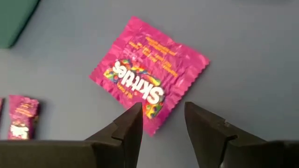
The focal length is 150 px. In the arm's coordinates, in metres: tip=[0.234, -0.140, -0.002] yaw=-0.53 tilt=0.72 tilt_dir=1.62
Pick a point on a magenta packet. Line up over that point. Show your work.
Magenta packet: pixel (149, 83)
Where the gripper would land: (167, 112)
Error right in the picture ≈ -0.014 m
Error up in the picture ≈ 0.023 m
Picture right, in the arm's axes = (cos(yaw), sin(yaw)) = (cos(-0.53), sin(-0.53)) = (0.863, -0.506)
Picture up, in the arm's axes = (-sin(yaw), cos(yaw)) = (0.506, 0.863)
Move = error right × picture right + error up × picture up = -0.014 × (0.863, -0.506) + 0.023 × (0.506, 0.863) = (0.000, 0.027) m
Goal = tip + move = (0.234, -0.140) + (0.000, 0.027) = (0.234, -0.113) m
Distance to move = √(0.000² + 0.027²) = 0.027 m
Lined up before moving (within 0.02 m)? 0.027 ≥ 0.02, so no
